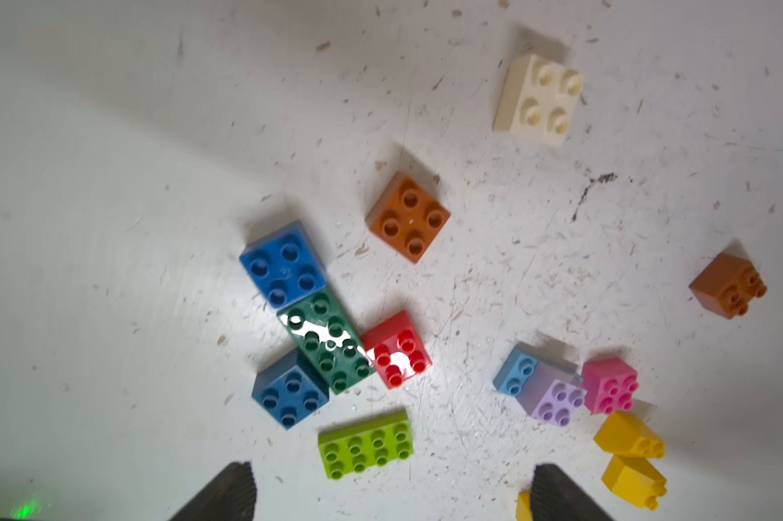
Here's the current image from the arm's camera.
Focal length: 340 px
Edge to edge, the green long brick @ [369, 443] spans 1.2 inches.
Taking its longest dimension, the green long brick @ [369, 443] measures about 2.4 inches.
The brown lego brick @ [727, 284] sits 9.1 inches from the camera.
